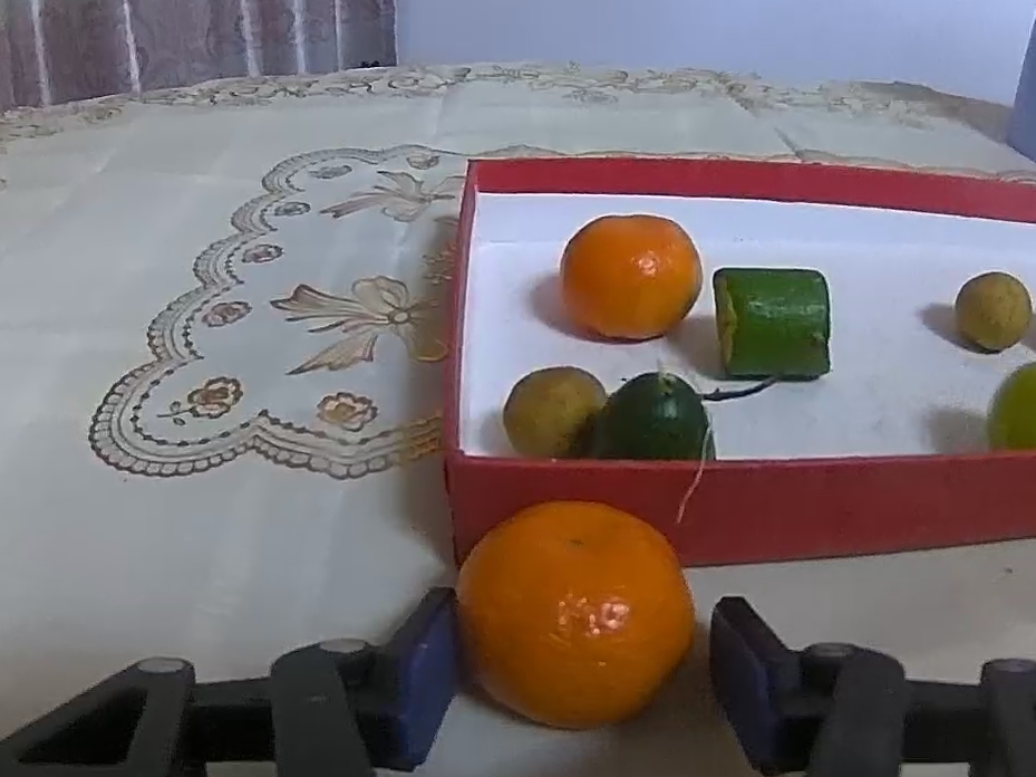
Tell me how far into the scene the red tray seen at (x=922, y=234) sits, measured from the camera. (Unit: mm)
340 millimetres.
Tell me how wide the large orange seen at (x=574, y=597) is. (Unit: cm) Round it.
4 centimetres.
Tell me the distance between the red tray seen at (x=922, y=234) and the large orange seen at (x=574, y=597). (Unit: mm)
274 millimetres.
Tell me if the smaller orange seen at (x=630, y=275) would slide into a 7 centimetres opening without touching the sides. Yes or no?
Yes.
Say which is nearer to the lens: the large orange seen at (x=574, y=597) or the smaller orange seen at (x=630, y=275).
The large orange.
